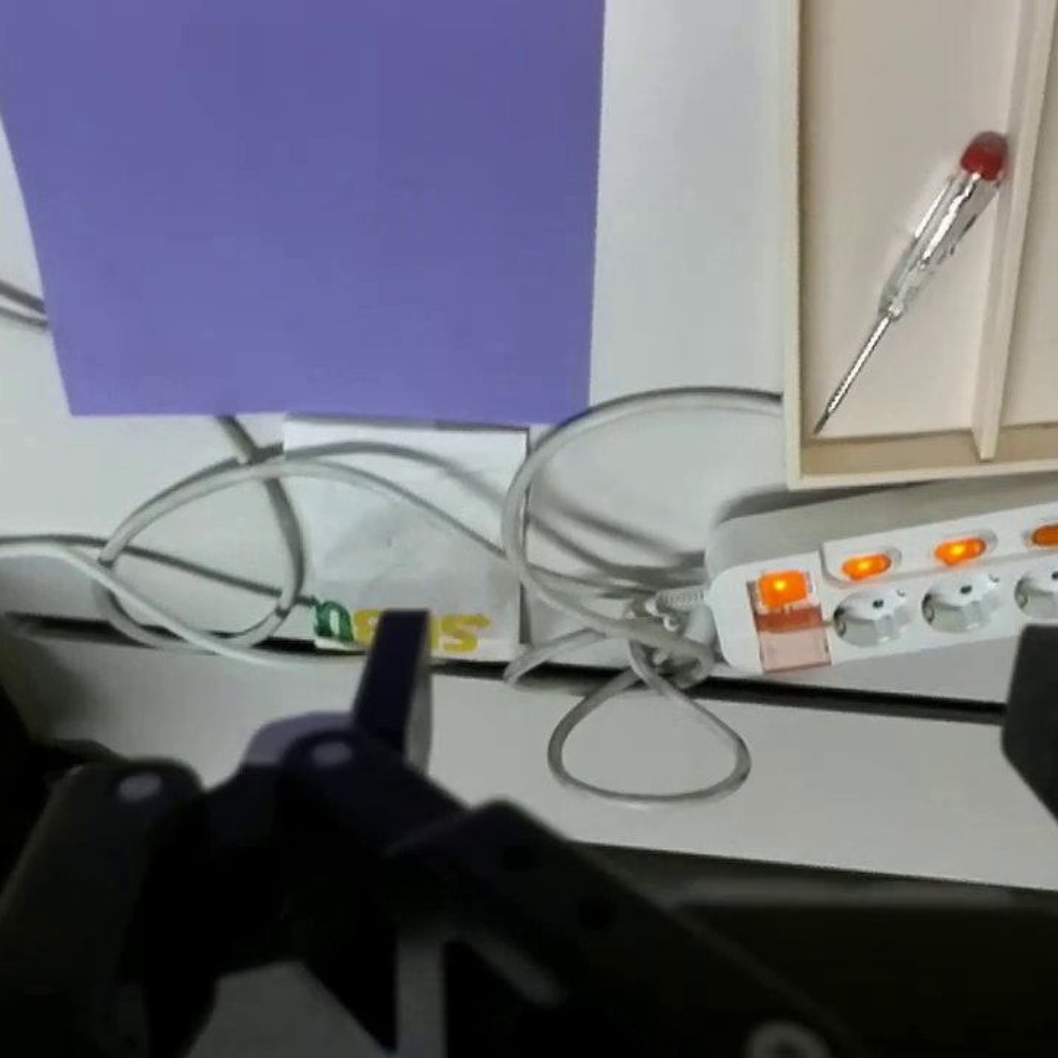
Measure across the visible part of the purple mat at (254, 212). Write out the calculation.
Actual size ≈ 25.9 cm
Endpoints: (27, 212), (594, 212)
Apparent size = 594 − 27 = 567 px
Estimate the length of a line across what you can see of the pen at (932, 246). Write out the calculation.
Actual size ≈ 14.4 cm
Endpoints: (816, 432), (1003, 135)
Apparent size = √((1003 − 816)² + (432 − 135)²) = 351 px
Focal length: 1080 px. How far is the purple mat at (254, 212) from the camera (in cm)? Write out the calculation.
Distance = focal length × actual size ÷ apparent size = 1080 × 25.9 ÷ 567 = 49.3 cm
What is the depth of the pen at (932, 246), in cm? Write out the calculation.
Distance = focal length × actual size ÷ apparent size = 1080 × 14.4 ÷ 351 = 44.3 cm
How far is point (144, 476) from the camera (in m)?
0.578
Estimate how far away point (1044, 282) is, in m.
0.453
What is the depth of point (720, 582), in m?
0.520
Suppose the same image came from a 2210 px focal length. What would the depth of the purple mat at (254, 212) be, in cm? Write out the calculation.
Distance = focal length × actual size ÷ apparent size = 2210 × 25.9 ÷ 567 = 101.0 cm
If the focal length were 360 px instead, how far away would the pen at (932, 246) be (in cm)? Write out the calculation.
Distance = focal length × actual size ÷ apparent size = 360 × 14.4 ÷ 351 = 14.8 cm
